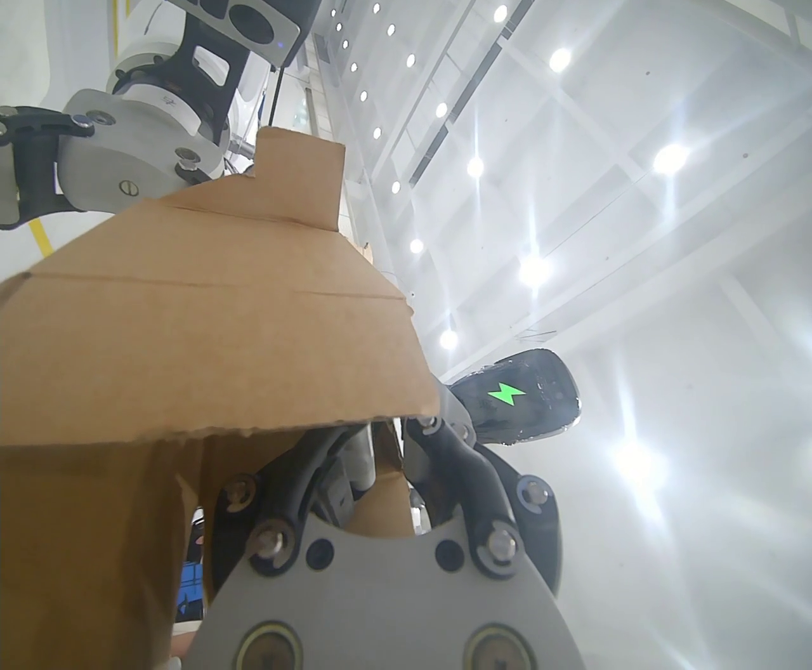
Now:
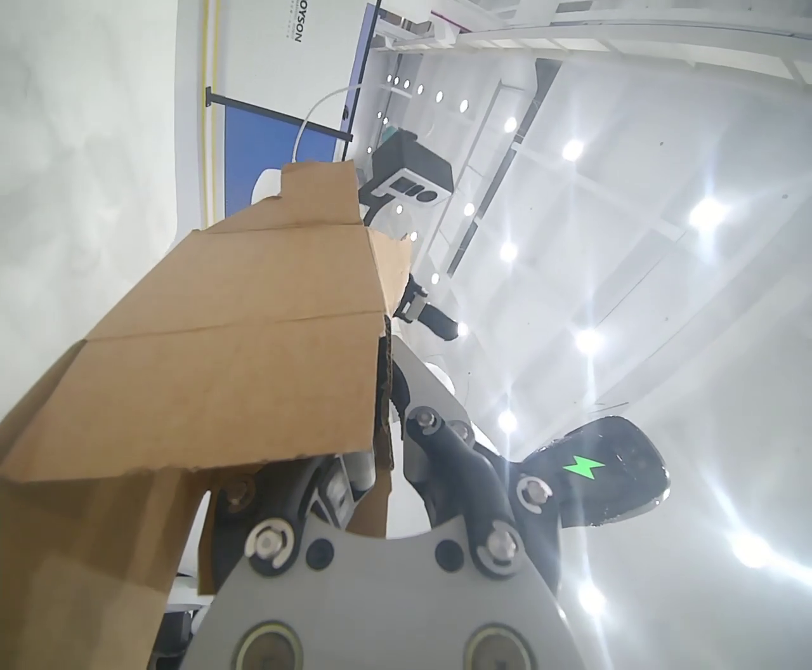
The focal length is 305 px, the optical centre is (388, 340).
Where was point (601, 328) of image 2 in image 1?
[548, 259]
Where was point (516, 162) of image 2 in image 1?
[500, 61]
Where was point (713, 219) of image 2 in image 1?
[674, 167]
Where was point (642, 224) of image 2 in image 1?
[610, 158]
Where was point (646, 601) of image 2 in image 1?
hidden
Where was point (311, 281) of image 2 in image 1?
moved
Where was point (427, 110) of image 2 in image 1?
out of view
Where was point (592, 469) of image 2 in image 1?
[514, 396]
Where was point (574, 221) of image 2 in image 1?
[546, 142]
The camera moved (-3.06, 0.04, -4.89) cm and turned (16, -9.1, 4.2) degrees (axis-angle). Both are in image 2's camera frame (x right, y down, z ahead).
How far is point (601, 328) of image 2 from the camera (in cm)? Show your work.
Same point in image 1: (548, 259)
Lens distortion: small
Corrected for the turn = (548, 259) rotated by (-16, 9.1, -4.2) degrees = (604, 329)
Shift in x = 604 - 601 = 3 px, too small to triangulate
Depth: about 428.0 cm
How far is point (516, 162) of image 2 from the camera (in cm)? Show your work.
Same point in image 1: (500, 61)
Lens distortion: too large to triangulate
Depth: about 563.0 cm
